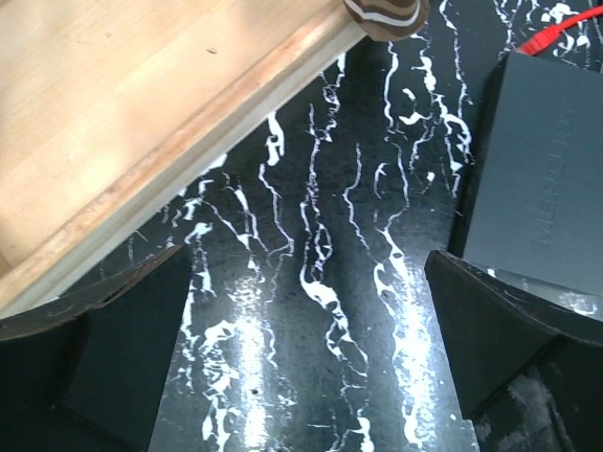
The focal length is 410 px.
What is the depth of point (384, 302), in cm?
30.0
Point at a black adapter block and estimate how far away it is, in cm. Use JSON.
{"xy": [541, 200], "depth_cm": 28.2}
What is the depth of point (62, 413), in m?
0.072
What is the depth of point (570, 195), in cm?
28.2
